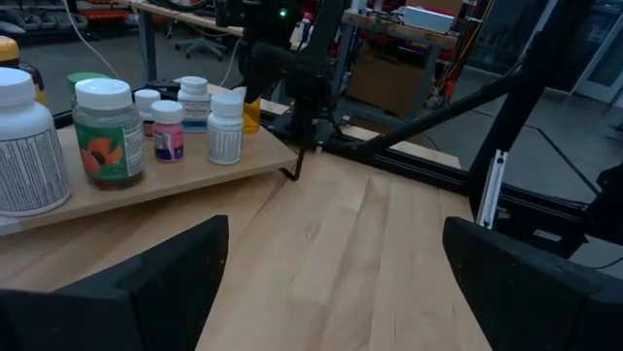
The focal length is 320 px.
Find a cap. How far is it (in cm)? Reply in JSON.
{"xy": [102, 93], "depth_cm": 31.1}
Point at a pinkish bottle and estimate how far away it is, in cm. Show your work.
Location: (167, 110)
Endpoints: (167, 100), (167, 162)
Apparent span = 162 - 100 = 62 px
Real span ~ 8.3 cm
Distance = focal length * real span / apparent span = 320 * 8.3 / 62 = 42.8 cm
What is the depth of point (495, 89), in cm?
52.7
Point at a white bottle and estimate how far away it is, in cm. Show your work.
Location: (226, 121)
Endpoints: (225, 93), (225, 164)
Apparent span = 164 - 93 = 71 px
Real span ~ 10.0 cm
Distance = focal length * real span / apparent span = 320 * 10.0 / 71 = 45.1 cm
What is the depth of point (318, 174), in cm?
58.3
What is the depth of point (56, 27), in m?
3.243
